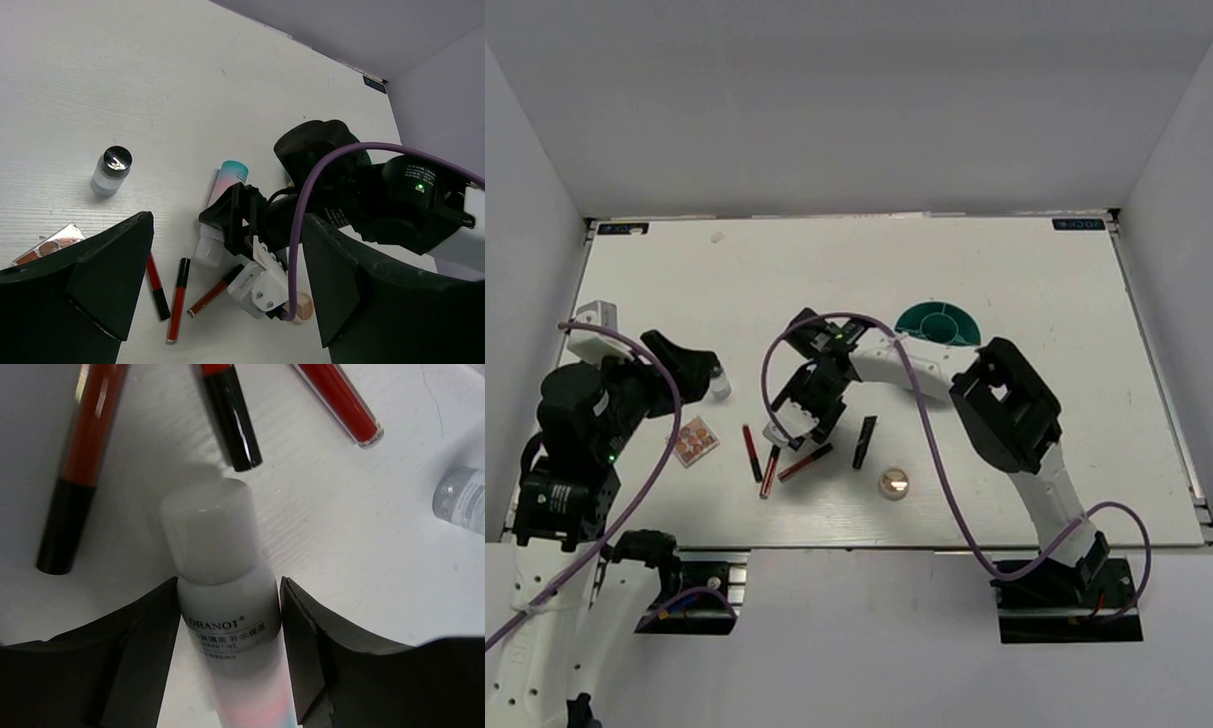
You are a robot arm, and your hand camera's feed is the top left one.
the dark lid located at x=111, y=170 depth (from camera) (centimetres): 31
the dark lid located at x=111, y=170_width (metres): 0.03
